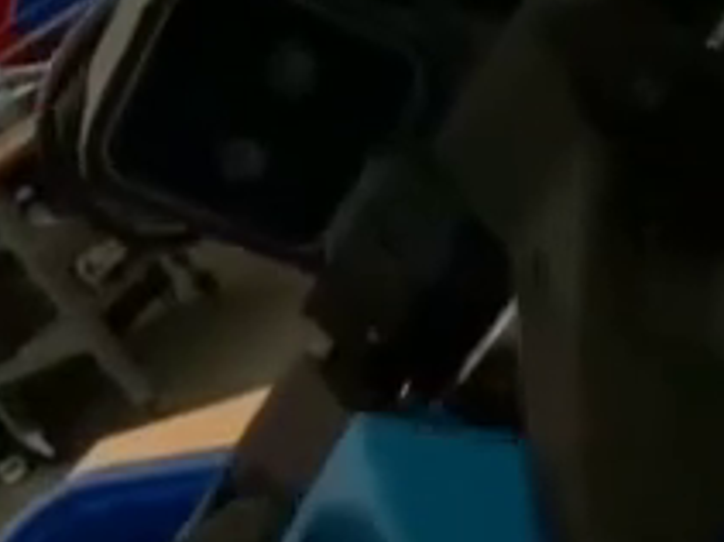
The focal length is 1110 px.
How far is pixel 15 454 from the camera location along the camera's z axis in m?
3.851

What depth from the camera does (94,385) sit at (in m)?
4.007

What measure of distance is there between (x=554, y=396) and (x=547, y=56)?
2.15 inches

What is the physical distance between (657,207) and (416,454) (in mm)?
49

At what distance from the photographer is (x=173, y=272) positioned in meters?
4.529

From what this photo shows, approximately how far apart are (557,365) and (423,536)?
0.024m

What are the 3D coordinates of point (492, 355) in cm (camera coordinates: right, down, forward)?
(2.1, 1.4, 18.0)

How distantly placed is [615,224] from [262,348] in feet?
11.531

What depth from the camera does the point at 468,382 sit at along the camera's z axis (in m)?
0.180

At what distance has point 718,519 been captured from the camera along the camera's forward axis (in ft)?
0.331

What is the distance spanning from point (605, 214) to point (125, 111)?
0.298 ft

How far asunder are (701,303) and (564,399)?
0.028 m

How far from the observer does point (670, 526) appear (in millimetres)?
97

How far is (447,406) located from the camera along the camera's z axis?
0.177 m

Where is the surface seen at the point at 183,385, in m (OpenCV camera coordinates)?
(-0.584, 0.383, 3.682)

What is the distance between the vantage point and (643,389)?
0.109m

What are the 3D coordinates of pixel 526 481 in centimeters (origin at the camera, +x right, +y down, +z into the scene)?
(1.6, 2.0, 10.3)

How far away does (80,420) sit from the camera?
387.6 cm
